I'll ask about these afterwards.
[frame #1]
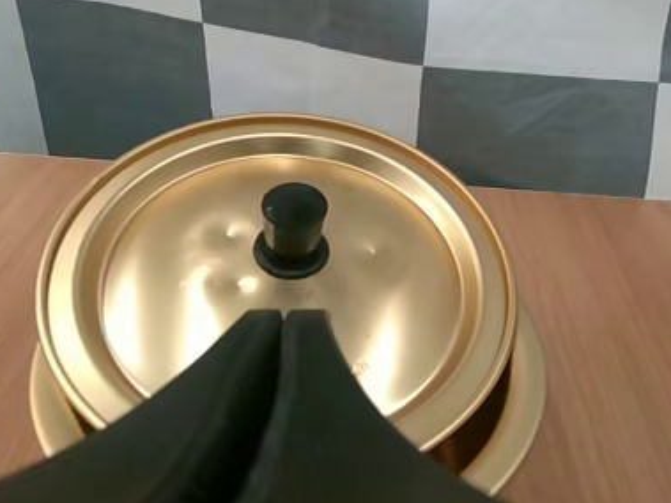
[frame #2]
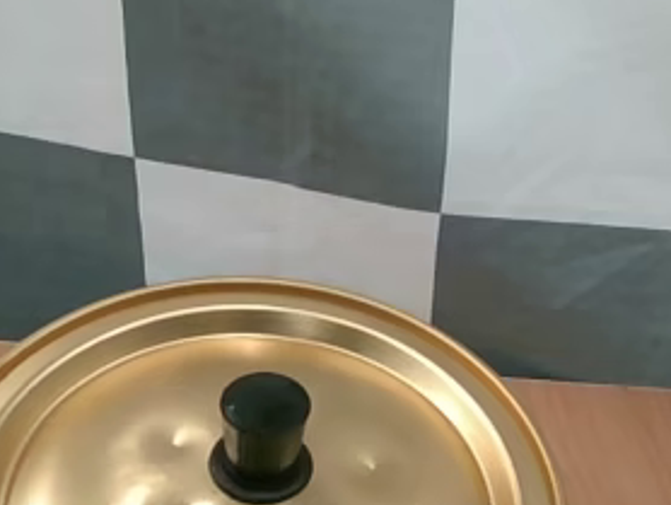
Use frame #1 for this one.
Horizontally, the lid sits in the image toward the left.
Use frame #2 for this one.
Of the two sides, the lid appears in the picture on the left.
